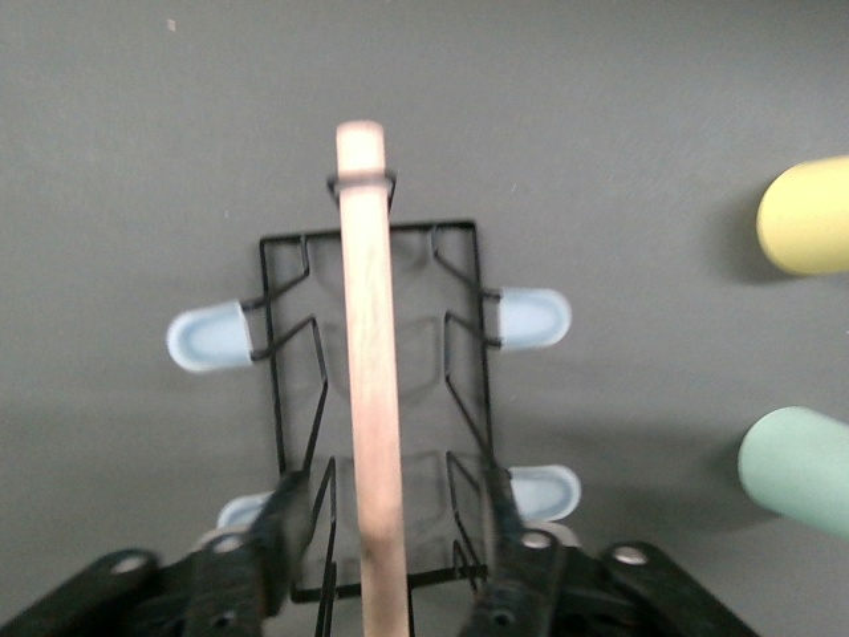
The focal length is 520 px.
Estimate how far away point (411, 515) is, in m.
0.334
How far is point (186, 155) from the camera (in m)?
0.307
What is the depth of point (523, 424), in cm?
33.8
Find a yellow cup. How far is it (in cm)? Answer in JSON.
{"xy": [803, 215], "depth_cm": 30.6}
